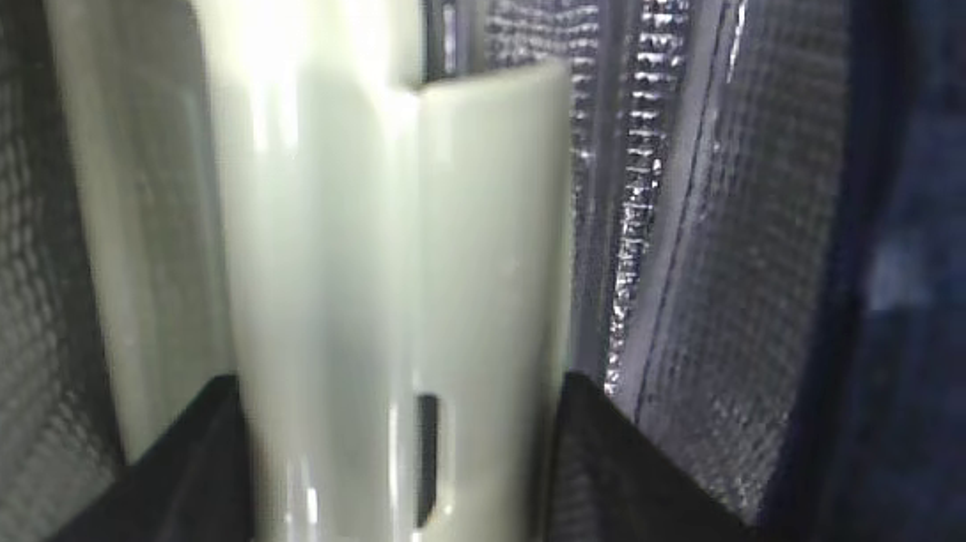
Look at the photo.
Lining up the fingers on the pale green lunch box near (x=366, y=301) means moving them 0 centimetres left and 3 centimetres up.
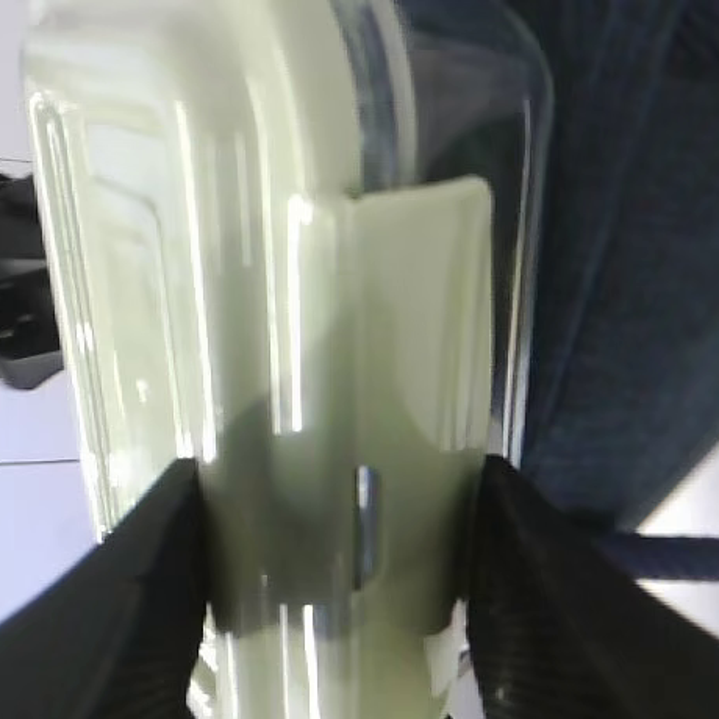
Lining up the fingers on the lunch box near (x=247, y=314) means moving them 1 centimetre left and 4 centimetres up.
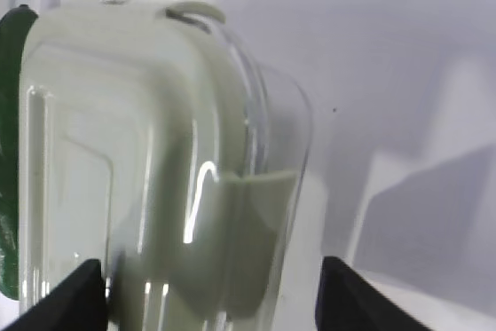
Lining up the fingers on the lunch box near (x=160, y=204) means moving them 1 centimetre left and 3 centimetres up.
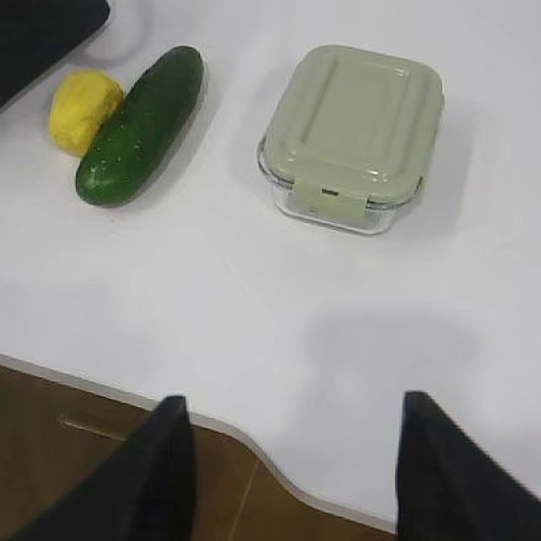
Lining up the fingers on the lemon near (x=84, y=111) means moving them 14 centimetres left and 0 centimetres up.
